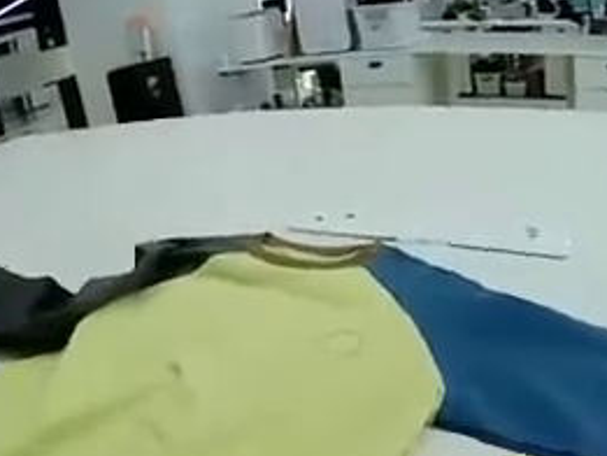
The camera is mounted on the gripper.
Need to know the nearer one: the spot at (143, 89) or the spot at (491, 87).
A: the spot at (491, 87) B: the spot at (143, 89)
B: the spot at (143, 89)

Could you work out the distance between the spot at (143, 89) and the spot at (522, 312)?
A: 269 cm B: 416 cm
A: 269 cm

need distance the spot at (575, 161) to the spot at (529, 240)
A: 15 cm B: 25 cm
B: 25 cm

Now find how far the spot at (491, 87) is from the spot at (219, 43).
A: 504 cm B: 79 cm C: 272 cm D: 147 cm
C: 272 cm

Please tell me the depth of the spot at (575, 161) as seen from the camera.
A: 60 cm B: 28 cm C: 13 cm D: 130 cm
A: 60 cm

Say the depth of the spot at (522, 312).
A: 33 cm B: 60 cm
A: 33 cm

How far from the camera would you say the spot at (529, 240) is?
A: 94 cm B: 44 cm C: 201 cm
B: 44 cm

In this picture, how far from the camera is the spot at (584, 289)?
A: 72 cm B: 35 cm
B: 35 cm

